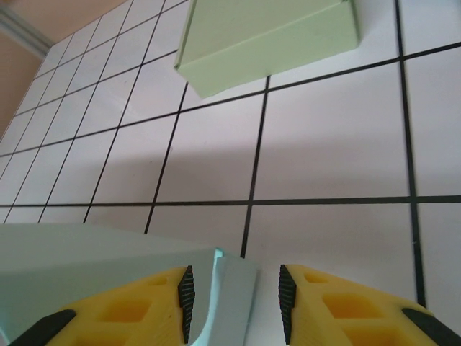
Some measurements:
Estimate how much forward motion is left before the fingertips draw even with the box @ (238, 289). [centimetres] A rough figure will do. Tell me briefly.
Answer:
5 cm or so.
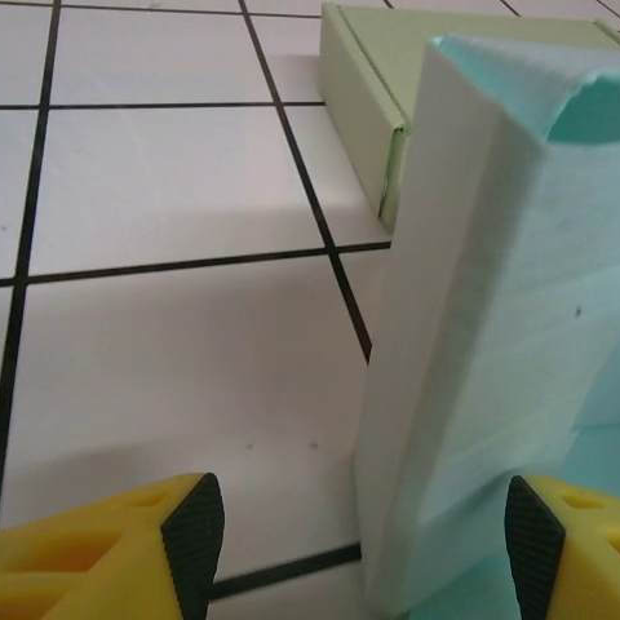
Estimate how much forward motion is left before the fingertips draw even with the sage-green flat cardboard box @ (372, 78). [centimetres] A rough figure will do. Tell me briefly.
Answer:
14 cm or so.
